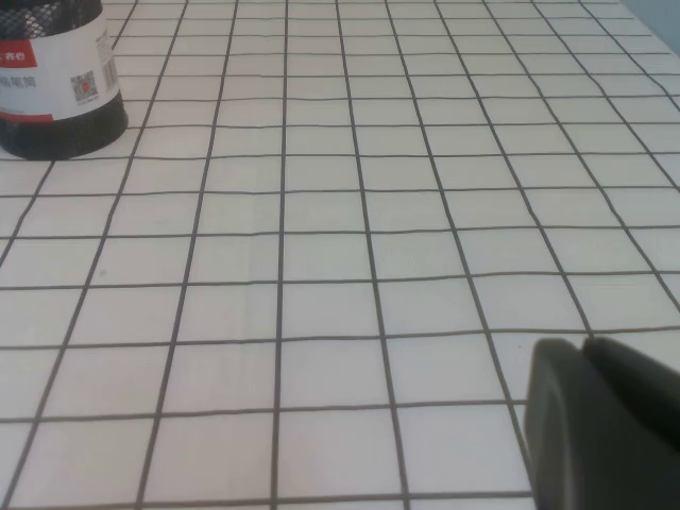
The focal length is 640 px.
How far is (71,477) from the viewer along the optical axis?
0.240 m

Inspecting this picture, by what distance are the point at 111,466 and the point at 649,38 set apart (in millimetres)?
550

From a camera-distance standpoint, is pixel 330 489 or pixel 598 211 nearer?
pixel 330 489

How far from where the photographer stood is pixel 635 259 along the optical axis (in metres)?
0.338

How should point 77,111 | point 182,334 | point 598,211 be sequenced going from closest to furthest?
point 182,334 < point 598,211 < point 77,111

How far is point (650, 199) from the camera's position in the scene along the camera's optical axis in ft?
1.245

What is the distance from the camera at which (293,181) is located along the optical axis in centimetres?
39.0

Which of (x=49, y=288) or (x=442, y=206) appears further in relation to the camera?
(x=442, y=206)

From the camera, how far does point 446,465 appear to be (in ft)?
0.804

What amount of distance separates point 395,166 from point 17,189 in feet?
0.743

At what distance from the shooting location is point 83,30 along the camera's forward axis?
37.4 centimetres

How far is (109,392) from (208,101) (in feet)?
0.855

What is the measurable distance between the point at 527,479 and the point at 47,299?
0.755 feet

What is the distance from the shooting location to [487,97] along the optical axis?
474mm

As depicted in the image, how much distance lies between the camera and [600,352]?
0.348 ft

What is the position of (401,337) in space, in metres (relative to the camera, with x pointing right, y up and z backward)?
(0.032, -0.034, -0.294)

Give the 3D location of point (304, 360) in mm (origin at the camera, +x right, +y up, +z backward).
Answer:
(-12, -43, -283)

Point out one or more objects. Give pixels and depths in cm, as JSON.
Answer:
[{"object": "pen holder", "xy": [60, 92], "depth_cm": 38.2}]
